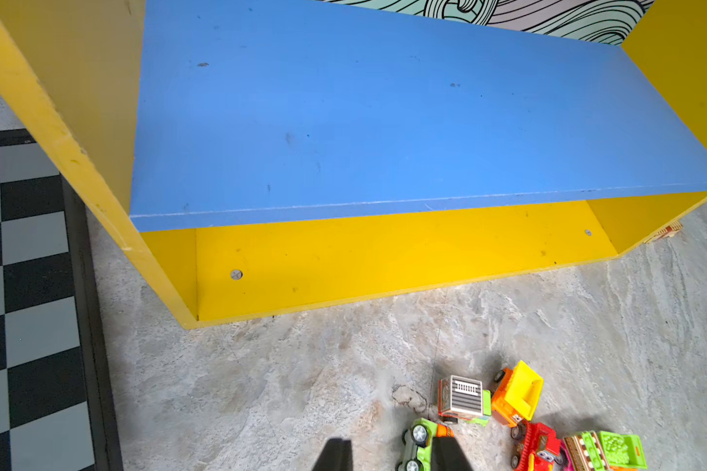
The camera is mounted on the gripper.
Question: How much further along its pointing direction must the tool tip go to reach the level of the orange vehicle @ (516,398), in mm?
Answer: 141

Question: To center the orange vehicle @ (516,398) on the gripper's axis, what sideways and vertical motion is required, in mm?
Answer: right: 107 and down: 133

